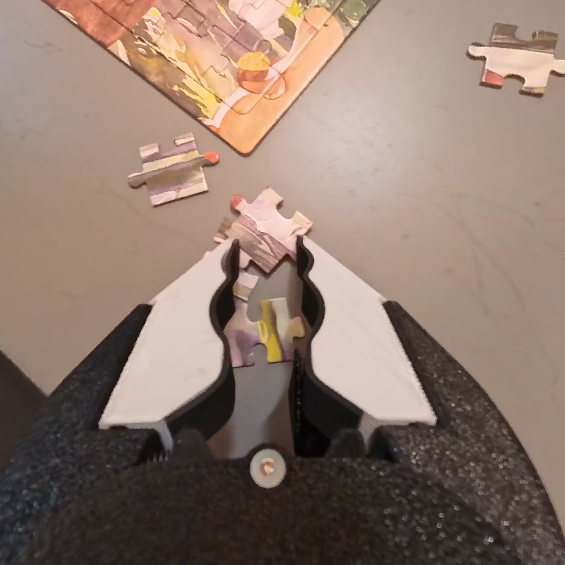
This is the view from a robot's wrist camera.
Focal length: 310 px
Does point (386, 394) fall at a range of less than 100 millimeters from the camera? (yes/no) Yes.
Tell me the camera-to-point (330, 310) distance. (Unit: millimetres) 91
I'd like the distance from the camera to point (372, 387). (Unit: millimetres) 71
